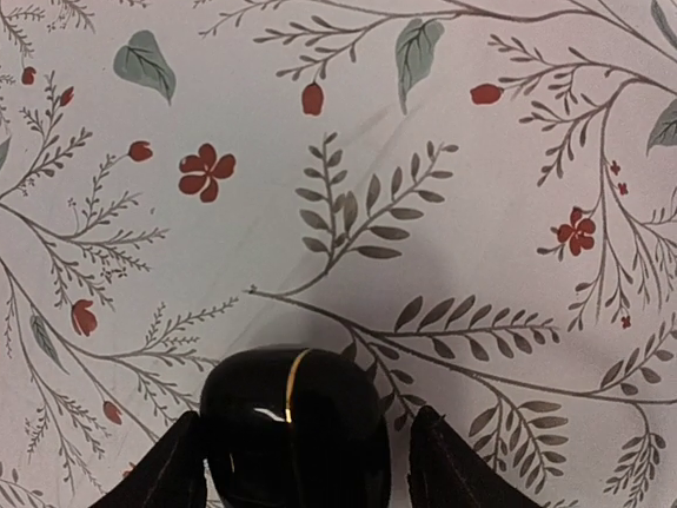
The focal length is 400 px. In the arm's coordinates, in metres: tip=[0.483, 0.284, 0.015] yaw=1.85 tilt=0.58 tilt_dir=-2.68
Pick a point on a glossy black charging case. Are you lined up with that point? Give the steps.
Glossy black charging case: at (291, 420)
Where the gripper would land: (307, 428)
Gap right in the picture: about -0.001 m
Gap up in the picture: about 0.010 m
Picture right, in the arm's axes = (cos(yaw), sin(yaw)) = (cos(1.85), sin(1.85)) = (-0.276, 0.961)
Picture up, in the arm's axes = (-sin(yaw), cos(yaw)) = (-0.961, -0.276)
Move = gap right * picture right + gap up * picture up = -0.001 * (-0.276, 0.961) + 0.010 * (-0.961, -0.276) = (-0.009, -0.004) m
Target = tip + move = (0.483, 0.284) + (-0.009, -0.004) = (0.474, 0.280) m
Distance to move = sqrt((-0.009)^2 + (-0.004)^2) = 0.010 m
Lined up (within 0.02 m)? 0.010 < 0.02, so yes
